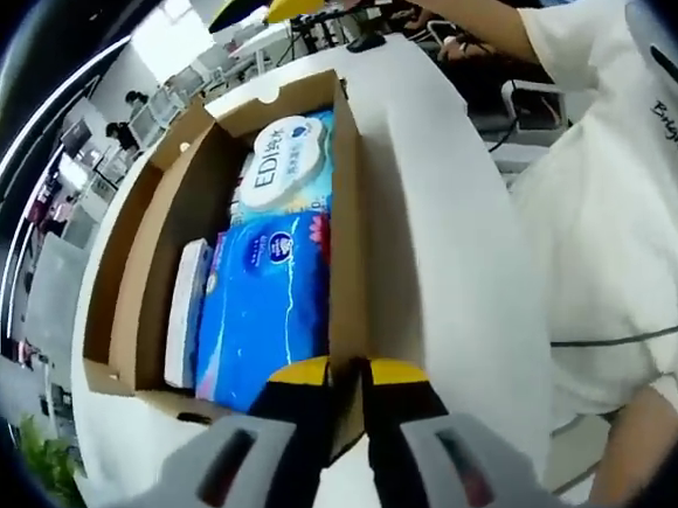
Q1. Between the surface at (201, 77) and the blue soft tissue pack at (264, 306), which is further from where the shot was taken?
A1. the surface at (201, 77)

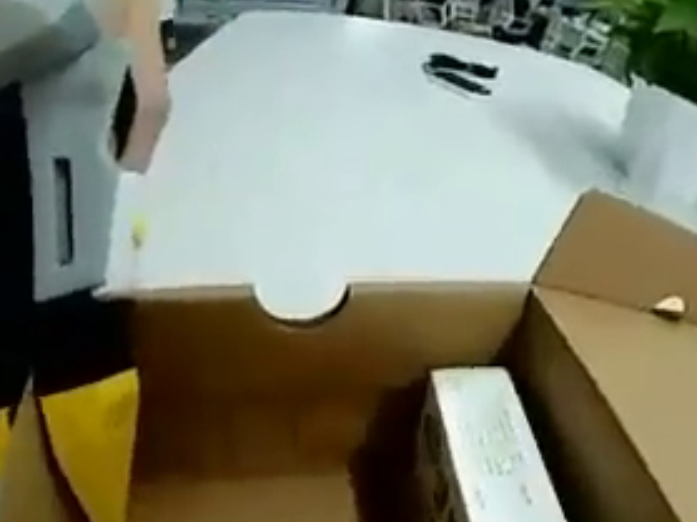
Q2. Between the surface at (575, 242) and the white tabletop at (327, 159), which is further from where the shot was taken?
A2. the white tabletop at (327, 159)

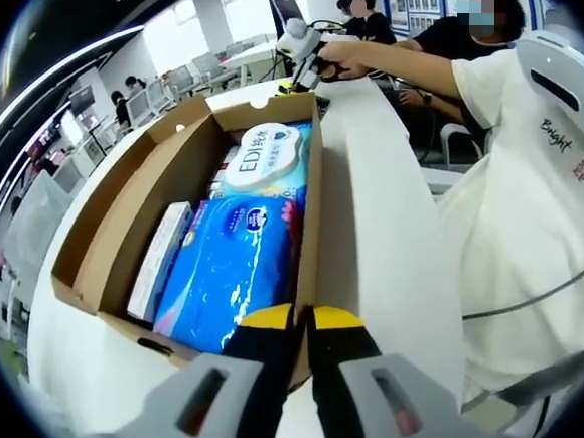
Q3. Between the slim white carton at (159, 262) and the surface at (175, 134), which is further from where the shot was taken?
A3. the surface at (175, 134)

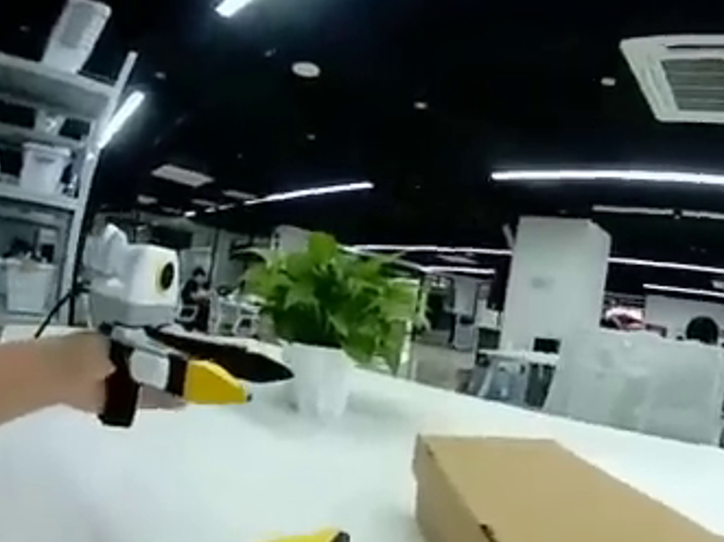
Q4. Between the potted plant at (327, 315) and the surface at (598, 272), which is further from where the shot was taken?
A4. the surface at (598, 272)

